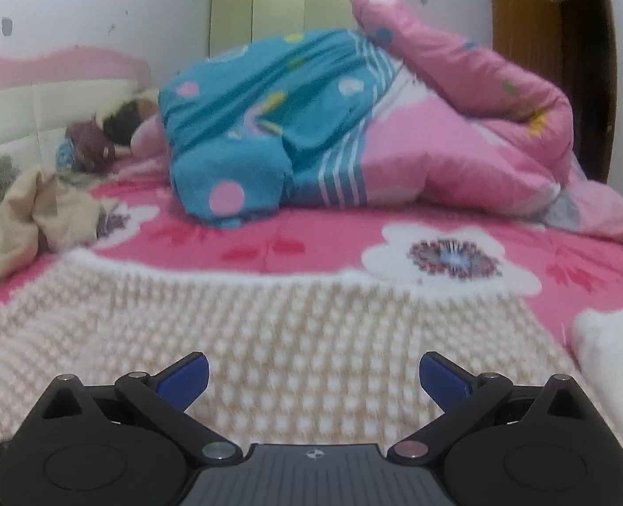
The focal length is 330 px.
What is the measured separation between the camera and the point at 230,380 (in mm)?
164

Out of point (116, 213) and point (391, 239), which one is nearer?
point (391, 239)

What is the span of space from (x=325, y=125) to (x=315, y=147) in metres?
0.073

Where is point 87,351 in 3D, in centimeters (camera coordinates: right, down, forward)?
(-15.5, 6.5, 18.1)

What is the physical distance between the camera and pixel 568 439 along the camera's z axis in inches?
1.76

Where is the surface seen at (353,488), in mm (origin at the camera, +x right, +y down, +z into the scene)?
(7, 39, 44)

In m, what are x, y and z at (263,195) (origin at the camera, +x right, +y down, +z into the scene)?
(-0.079, -0.094, 0.529)

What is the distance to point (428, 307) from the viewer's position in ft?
0.727

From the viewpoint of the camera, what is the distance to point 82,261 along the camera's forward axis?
26.8 centimetres

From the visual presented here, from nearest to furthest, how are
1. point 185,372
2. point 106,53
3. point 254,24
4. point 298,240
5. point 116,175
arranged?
1. point 185,372
2. point 298,240
3. point 116,175
4. point 106,53
5. point 254,24

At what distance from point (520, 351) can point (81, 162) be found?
1.232 metres

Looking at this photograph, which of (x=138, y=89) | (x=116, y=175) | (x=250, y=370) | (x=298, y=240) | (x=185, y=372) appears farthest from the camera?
(x=138, y=89)

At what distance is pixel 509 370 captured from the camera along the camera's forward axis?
0.170 meters

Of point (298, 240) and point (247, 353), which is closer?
point (247, 353)

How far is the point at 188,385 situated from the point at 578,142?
271.3cm

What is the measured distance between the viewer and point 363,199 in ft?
1.793

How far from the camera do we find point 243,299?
21.8 cm

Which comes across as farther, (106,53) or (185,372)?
(106,53)

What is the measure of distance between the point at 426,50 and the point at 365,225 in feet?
1.649

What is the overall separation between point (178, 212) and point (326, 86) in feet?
1.379

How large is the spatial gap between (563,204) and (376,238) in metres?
0.491

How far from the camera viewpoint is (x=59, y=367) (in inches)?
6.59

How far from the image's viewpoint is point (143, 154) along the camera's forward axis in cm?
80.4
